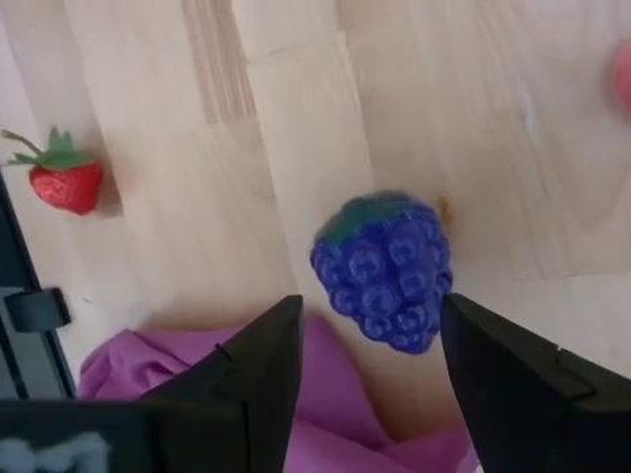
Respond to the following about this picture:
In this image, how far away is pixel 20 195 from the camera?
0.872 ft

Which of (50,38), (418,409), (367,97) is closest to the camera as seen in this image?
(367,97)

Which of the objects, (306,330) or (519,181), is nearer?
(519,181)

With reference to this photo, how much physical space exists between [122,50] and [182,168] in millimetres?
64

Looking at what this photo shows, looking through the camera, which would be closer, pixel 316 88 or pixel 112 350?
pixel 316 88

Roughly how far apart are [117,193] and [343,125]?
0.443ft

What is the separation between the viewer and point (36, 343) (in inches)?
11.77

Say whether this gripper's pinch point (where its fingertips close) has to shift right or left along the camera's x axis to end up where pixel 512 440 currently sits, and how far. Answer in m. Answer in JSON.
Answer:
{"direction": "right", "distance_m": 0.019}

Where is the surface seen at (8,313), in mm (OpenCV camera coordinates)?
(-210, 53, 296)

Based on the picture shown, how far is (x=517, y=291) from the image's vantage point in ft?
0.539

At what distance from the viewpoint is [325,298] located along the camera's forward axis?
0.200 metres

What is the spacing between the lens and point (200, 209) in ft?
0.707

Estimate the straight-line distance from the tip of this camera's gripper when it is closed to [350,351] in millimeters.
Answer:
99

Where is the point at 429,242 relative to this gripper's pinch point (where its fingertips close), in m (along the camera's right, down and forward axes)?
(0.023, -0.017, 0.031)

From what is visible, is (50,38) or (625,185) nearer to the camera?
(625,185)

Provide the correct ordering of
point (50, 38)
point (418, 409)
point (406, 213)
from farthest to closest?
point (50, 38), point (418, 409), point (406, 213)

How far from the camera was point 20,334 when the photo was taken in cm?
30.4

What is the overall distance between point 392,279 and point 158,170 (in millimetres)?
142

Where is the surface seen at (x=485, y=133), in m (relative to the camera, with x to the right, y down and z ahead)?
(0.063, -0.038, 0.155)

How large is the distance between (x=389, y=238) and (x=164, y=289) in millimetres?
152

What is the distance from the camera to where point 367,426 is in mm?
182

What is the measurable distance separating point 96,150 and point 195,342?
116 mm

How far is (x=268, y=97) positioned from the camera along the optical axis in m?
0.186

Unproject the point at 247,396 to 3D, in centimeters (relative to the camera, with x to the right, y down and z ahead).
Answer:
(-1.0, 2.3, 6.0)

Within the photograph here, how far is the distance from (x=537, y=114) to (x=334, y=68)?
79 millimetres

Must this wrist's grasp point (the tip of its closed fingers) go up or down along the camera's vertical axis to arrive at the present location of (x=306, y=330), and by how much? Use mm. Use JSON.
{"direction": "down", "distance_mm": 24}

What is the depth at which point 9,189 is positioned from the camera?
0.268 meters
